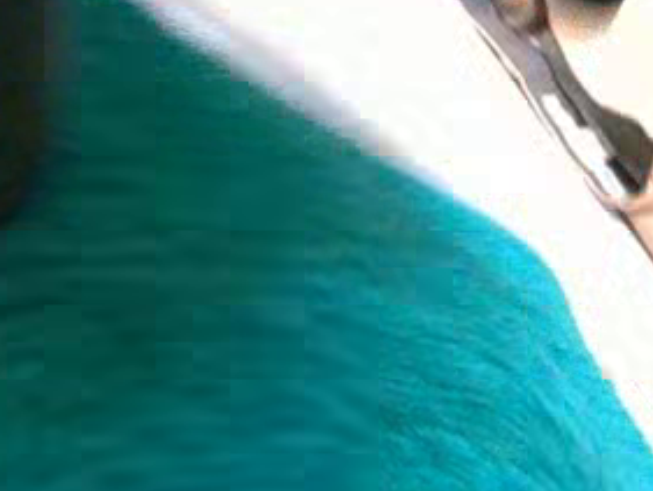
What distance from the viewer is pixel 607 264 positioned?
1.395 ft

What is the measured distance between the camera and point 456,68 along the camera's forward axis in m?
0.43

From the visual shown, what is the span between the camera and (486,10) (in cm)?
51.5

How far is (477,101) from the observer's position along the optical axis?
1.399ft

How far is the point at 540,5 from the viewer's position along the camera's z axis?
52.2cm

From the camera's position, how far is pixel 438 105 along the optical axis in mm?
384

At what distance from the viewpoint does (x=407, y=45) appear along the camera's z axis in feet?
1.31

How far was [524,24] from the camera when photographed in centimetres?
52.9

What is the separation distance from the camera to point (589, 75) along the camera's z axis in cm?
50.3
